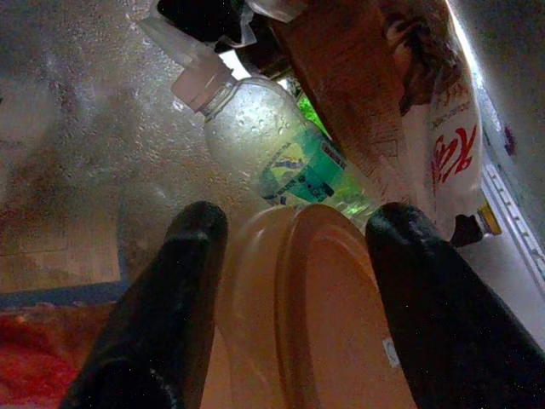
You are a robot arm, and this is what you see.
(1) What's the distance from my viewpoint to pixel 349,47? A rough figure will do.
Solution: approximately 0.22 m
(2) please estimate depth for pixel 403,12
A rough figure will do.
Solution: approximately 0.21 m
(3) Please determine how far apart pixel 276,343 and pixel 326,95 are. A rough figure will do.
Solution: approximately 0.19 m
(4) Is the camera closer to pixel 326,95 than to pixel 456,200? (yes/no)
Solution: yes
